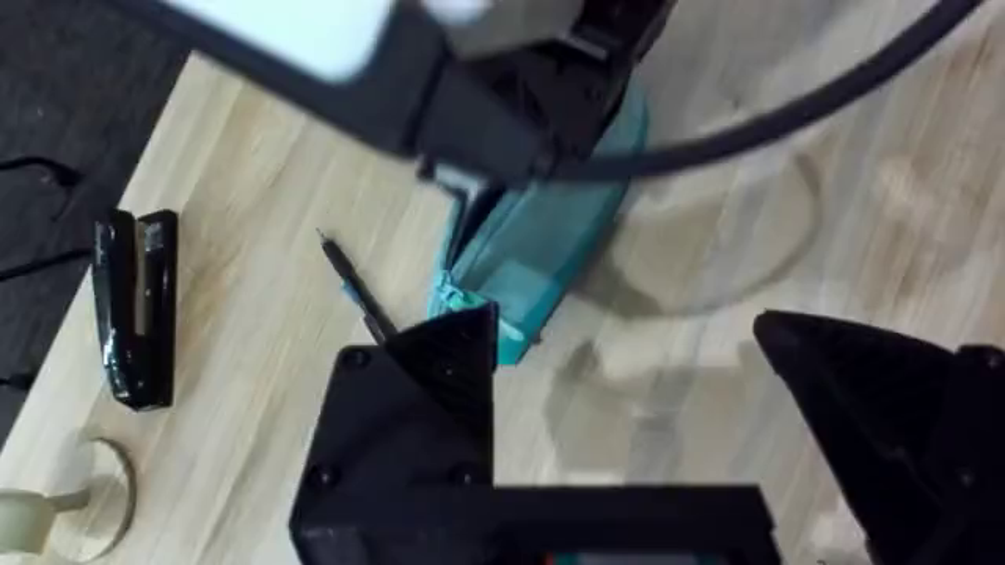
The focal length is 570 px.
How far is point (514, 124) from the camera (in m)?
0.164
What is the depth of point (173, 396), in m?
0.505
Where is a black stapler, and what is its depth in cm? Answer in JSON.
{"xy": [134, 306], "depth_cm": 49.9}
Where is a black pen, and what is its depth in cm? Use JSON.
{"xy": [354, 283], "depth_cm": 46.3}
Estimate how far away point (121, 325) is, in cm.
48.4
